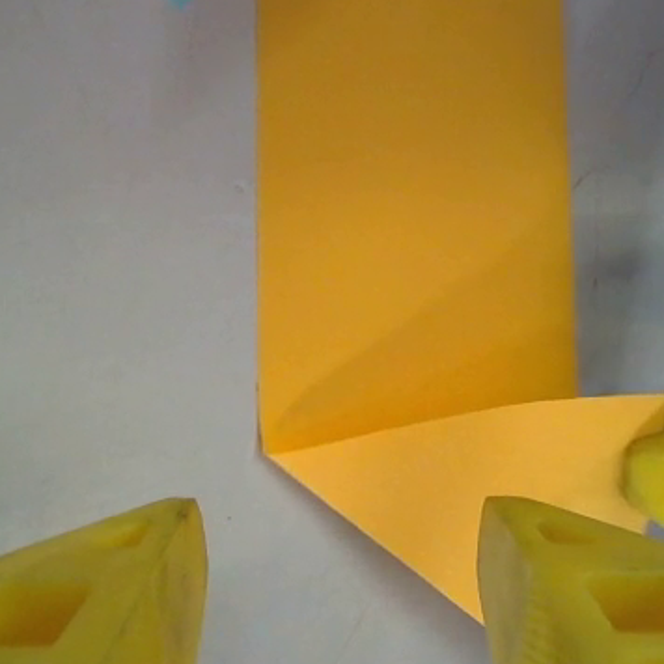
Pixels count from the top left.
For the next grasp on the paper located at (416, 230), shift left or shift right? Reply in plain English.
=> Relative to the gripper, the paper located at (416, 230) is on the right.
From the hand camera, give the paper located at (416, 230)'s vertical offset from the gripper centerline. Reply in plain English.
=> For the arm to point straight at the paper located at (416, 230), its up/down shift in the gripper's own frame is 9 mm up.
How much does the wrist need to advance for the fingertips to be even with the paper located at (416, 230)? Reply in plain English.
=> Measured along the approach axis, the fingertips are short of the paper located at (416, 230) by 77 mm.
